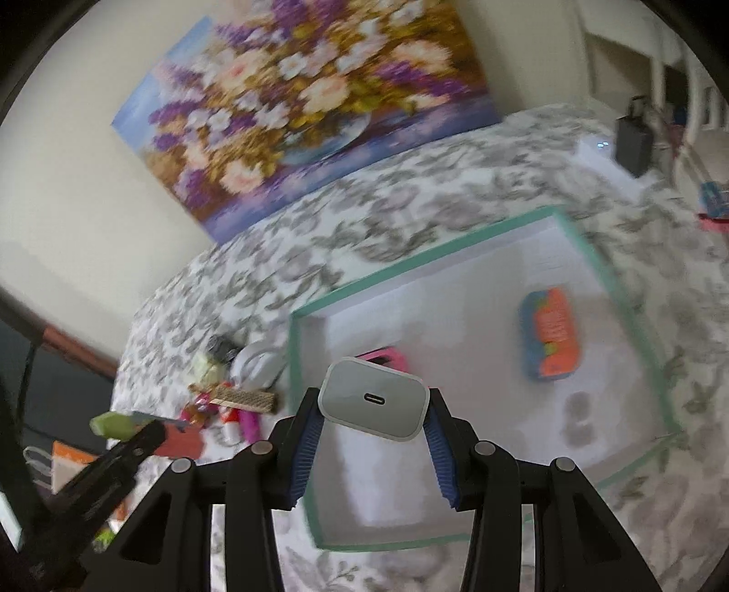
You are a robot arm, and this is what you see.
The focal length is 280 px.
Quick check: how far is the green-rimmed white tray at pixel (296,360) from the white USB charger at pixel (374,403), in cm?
Approximately 17.9cm

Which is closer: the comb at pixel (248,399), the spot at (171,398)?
The comb at pixel (248,399)

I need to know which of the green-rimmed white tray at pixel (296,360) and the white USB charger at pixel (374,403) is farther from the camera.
The green-rimmed white tray

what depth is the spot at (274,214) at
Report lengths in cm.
Approximately 47.3cm

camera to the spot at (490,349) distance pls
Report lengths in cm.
Approximately 21.3cm

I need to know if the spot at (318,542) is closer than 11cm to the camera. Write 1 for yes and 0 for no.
0

